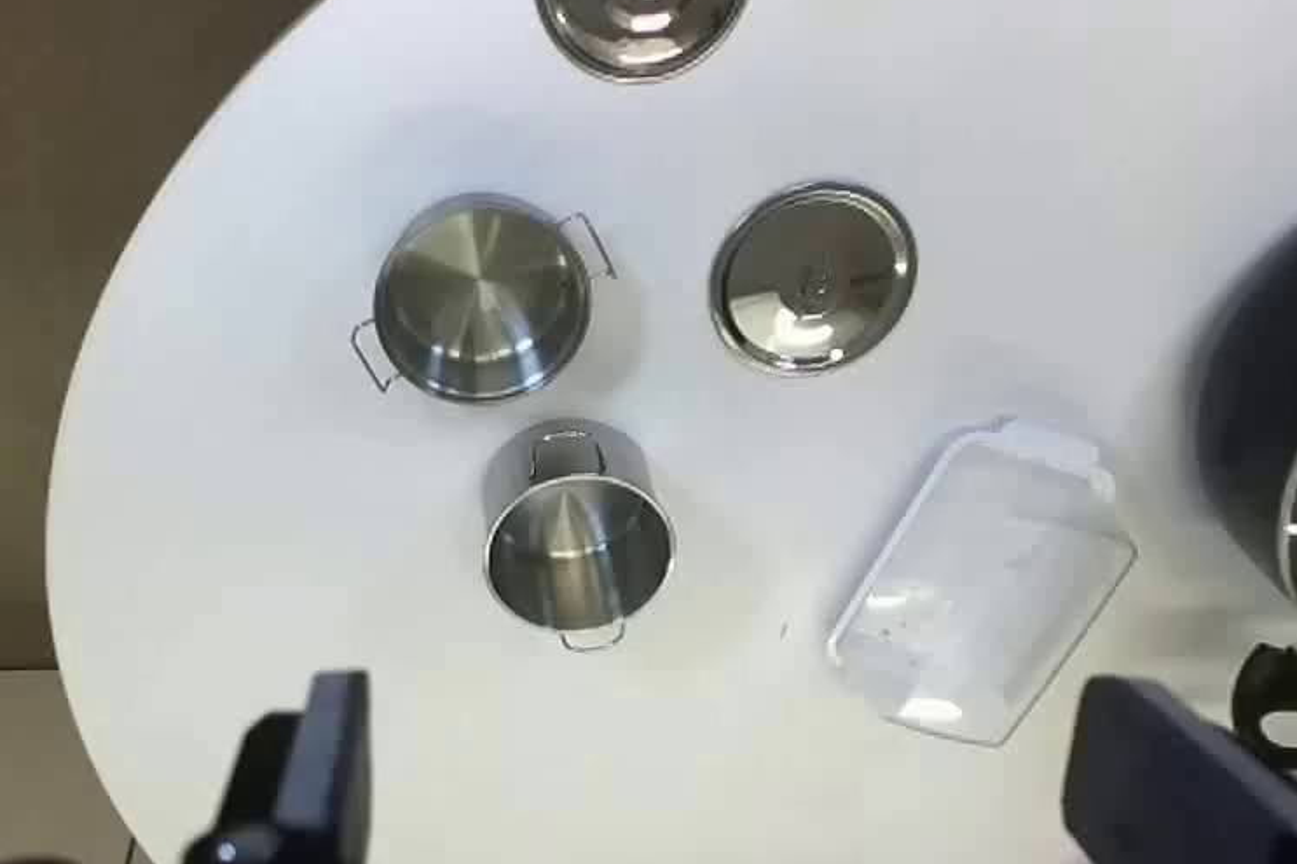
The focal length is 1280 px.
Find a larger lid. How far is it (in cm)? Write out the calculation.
Position in the image: (645, 9)
Edge pixels: (538, 12), (739, 12)
Apparent size = 739 - 538 = 201 px
Actual size ≈ 8.7 cm
Distance = focal length × actual size / apparent size = 1280 × 8.7 / 201 = 55.4 cm
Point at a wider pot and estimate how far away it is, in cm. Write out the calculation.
Position in the image: (482, 297)
Edge pixels: (436, 397), (530, 206)
Apparent size = √((530 - 436)² + (397 - 206)²) = 213 px
Actual size ≈ 10.1 cm
Distance = focal length × actual size / apparent size = 1280 × 10.1 / 213 = 60.7 cm
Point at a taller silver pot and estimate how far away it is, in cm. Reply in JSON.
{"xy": [576, 548], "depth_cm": 67.2}
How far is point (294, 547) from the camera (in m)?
0.704
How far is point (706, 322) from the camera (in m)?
0.635
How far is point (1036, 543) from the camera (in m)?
0.707
